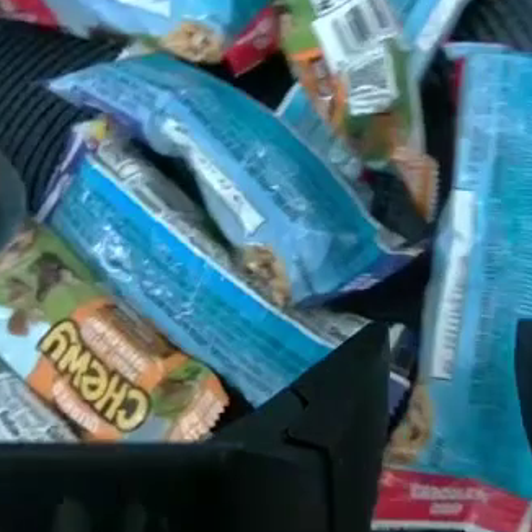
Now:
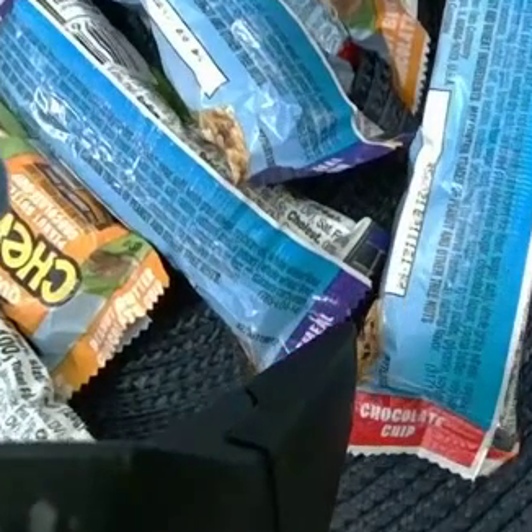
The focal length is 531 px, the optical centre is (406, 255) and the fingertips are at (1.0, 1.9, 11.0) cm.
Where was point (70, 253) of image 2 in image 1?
[141, 383]
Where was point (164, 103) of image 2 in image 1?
[211, 239]
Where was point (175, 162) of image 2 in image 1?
[226, 293]
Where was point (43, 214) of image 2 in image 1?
[115, 351]
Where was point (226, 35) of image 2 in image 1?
[260, 179]
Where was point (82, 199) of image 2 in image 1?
[147, 333]
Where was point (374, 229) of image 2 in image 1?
[405, 332]
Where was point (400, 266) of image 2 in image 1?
[444, 352]
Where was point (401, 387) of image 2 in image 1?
[449, 468]
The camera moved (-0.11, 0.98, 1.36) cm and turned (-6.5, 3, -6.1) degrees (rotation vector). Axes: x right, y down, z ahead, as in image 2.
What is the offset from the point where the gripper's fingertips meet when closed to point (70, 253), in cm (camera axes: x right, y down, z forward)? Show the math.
In image 1: (141, 383)
Lens distortion: small
With the camera's turn undone = (141, 383) rotated by (6.5, -3, 6.1) degrees = (101, 293)
Disparity in y = 293 - 253 = 40 px
Pixels from centre = 293 - 255 = 38 px
Depth = (focal length · move down - pixels from centre · move ahead) / disparity = (531 · 0.98 - 38 · 1.36) / 40 = (520.38 - 51.68) / 40 = 468.7 / 40 = 11.7 cm
Right of the camera = (x - centre x) · depth / focal length = (70 - 406) · 11.7 / 531 = -7.4 cm
Down from the camera = (y - centre y) · depth / focal length = (253 - 255) · 11.7 / 531 = 0.0 cm
From the fingertips = (right, down, depth) - fingertips = (-7.4, 0.0, 11.7) - (1.0, 1.9, 11.0) = (-8.4, -1.9, 0.7) cm
Between the fingers? no
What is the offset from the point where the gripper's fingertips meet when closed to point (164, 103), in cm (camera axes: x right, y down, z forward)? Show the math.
In image 1: (211, 239)
Lens distortion: small
With the camera's turn undone = (211, 239) rotated by (6.5, -3, 6.1) degrees = (182, 154)
Disparity in y = 154 - 103 = 51 px
Pixels from centre = 154 - 255 = -101 px
Depth = (focal length · move down - pixels from centre · move ahead) / disparity = (531 · 0.98 - (-101) · 1.36) / 51 = (520.38 - (-137.36)) / 51 = 657.74 / 51 = 12.9 cm
Right of the camera = (x - centre x) · depth / focal length = (164 - 406) · 12.9 / 531 = -5.9 cm
Down from the camera = (y - centre y) · depth / focal length = (103 - 255) · 12.9 / 531 = -3.7 cm
From the fingertips = (right, down, depth) - fingertips = (-5.9, -3.7, 12.9) - (1.0, 1.9, 11.0) = (-6.9, -5.6, 1.9) cm
Between the fingers? no
